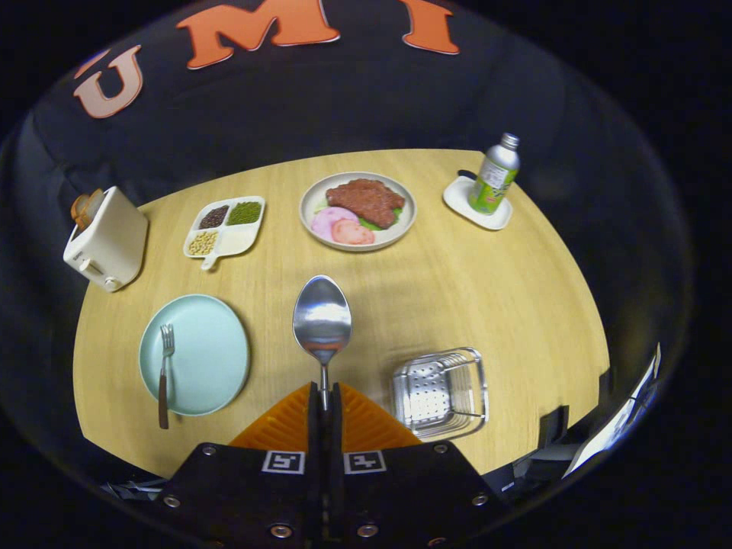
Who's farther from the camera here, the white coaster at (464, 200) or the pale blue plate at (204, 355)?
white coaster
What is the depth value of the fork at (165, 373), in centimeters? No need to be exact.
26
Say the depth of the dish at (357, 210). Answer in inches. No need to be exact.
17
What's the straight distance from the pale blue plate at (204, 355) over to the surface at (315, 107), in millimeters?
673
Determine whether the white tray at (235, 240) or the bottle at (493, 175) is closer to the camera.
bottle
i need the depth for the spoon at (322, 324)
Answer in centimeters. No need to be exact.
16
